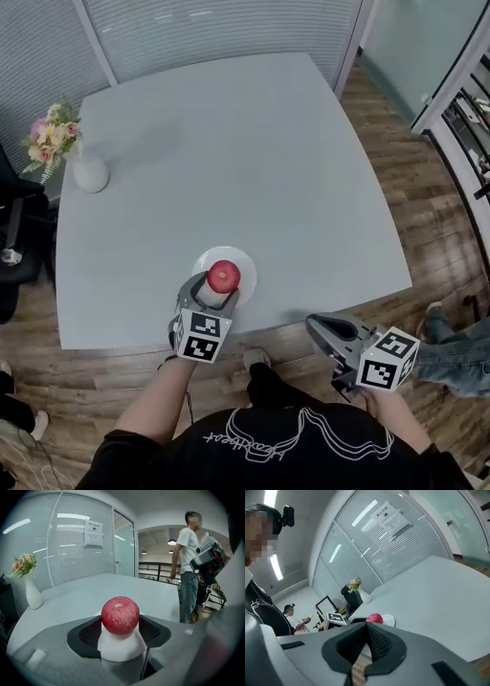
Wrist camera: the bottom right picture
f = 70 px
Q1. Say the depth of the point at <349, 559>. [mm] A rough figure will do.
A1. Around 1341 mm.

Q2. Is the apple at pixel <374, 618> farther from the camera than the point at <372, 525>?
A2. No.

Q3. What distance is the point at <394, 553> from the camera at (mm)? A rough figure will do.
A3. Estimated at 921 mm.

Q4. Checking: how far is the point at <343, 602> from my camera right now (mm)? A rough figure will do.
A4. That's 2161 mm.

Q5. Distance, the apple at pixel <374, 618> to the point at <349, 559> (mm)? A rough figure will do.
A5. They're about 1336 mm apart.

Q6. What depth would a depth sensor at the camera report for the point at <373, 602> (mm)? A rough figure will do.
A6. Around 688 mm.

